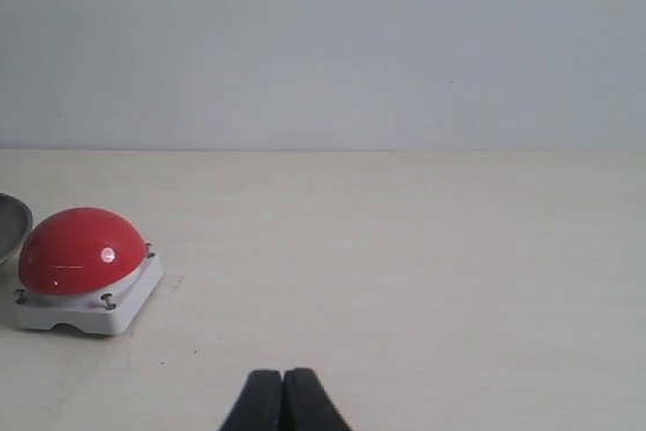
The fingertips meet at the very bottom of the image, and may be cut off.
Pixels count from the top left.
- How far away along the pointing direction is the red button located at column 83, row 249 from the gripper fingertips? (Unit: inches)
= 10.8
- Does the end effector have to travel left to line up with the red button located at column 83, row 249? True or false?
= True.
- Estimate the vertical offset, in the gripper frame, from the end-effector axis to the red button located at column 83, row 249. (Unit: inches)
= 2.5 down
